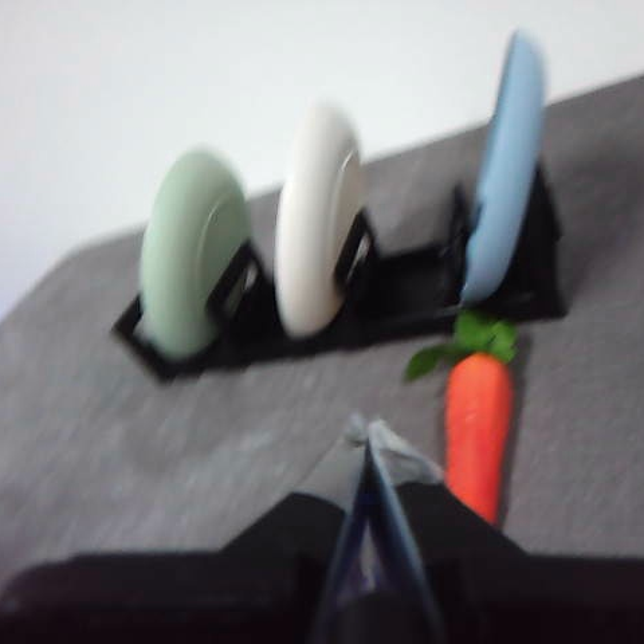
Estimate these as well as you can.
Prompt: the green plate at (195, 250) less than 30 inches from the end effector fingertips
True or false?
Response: True

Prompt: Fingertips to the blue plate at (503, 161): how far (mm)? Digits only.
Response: 279

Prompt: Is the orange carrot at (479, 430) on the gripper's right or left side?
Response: right

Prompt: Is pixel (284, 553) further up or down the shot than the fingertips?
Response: Down

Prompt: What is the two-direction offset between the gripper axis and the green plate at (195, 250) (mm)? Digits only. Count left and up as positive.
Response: (141, -53)

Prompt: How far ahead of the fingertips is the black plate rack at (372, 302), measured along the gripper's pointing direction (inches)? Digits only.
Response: 15.6

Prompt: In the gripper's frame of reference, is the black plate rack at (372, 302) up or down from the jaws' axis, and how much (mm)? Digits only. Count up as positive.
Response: -109

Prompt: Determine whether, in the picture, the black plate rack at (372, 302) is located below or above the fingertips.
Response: Above

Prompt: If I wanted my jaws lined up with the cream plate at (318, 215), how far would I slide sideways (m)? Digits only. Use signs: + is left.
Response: 0.035

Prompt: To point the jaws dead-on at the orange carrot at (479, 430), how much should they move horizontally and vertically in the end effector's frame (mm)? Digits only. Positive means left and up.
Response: (-67, -121)

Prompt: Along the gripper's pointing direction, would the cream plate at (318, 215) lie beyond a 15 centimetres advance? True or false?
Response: True

